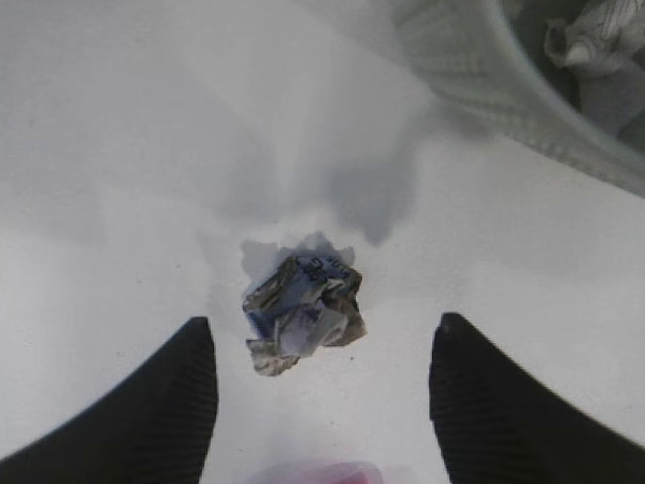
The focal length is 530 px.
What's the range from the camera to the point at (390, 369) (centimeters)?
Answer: I'd say 17.4 cm.
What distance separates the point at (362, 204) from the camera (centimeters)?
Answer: It's roughly 16.0 cm from the lens.
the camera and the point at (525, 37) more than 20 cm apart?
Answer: No
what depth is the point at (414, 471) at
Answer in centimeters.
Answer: I'd estimate 18.5 cm.
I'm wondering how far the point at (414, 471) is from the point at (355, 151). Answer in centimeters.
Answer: About 11.1 cm apart.
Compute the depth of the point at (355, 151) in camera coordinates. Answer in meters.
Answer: Its depth is about 0.155 m.
